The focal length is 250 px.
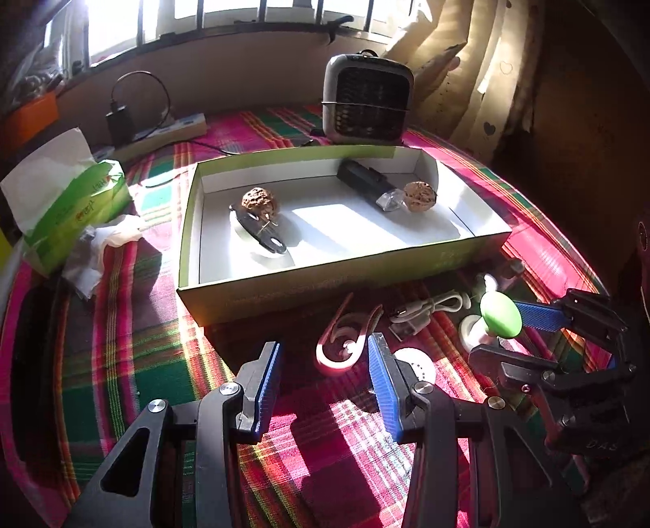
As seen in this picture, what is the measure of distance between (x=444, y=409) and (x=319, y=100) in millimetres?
657

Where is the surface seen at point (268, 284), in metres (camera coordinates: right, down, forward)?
(-0.027, 0.004, 0.118)

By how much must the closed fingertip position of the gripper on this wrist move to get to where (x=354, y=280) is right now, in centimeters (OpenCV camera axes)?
(1.7, -3.3, 0.9)

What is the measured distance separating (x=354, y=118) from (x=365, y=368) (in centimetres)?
29.1

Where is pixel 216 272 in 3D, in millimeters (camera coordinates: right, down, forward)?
(-71, -3, 153)

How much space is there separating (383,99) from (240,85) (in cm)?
36.7

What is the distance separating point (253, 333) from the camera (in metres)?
0.133

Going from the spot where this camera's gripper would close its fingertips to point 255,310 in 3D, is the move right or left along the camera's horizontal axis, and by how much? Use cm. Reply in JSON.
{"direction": "left", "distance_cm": 3.7}

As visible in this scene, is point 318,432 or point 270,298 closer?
point 318,432

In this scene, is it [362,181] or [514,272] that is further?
[362,181]

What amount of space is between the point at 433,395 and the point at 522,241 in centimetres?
25.4

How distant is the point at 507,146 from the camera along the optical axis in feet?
2.266

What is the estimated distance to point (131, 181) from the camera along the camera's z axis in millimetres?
233

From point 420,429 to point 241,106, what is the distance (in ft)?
2.054

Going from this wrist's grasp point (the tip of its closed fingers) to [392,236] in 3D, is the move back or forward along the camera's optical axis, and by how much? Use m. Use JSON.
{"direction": "forward", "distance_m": 0.063}

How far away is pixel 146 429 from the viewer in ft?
0.167

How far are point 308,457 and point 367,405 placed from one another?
0.131 ft

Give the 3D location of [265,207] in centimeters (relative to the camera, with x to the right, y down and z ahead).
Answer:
(-4.3, -5.0, 17.3)

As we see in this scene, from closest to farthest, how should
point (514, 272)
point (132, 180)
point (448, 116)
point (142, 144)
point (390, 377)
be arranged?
point (390, 377)
point (514, 272)
point (132, 180)
point (142, 144)
point (448, 116)

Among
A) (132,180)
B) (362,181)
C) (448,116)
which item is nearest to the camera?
(362,181)

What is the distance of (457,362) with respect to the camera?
0.130 m

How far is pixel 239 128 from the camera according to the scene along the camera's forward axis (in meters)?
0.348

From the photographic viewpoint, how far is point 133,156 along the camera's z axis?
279 millimetres

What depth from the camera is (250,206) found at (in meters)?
0.173

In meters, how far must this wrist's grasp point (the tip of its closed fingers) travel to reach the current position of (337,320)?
0.014

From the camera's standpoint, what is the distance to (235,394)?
73 millimetres

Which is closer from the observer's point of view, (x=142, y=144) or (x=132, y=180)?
(x=132, y=180)
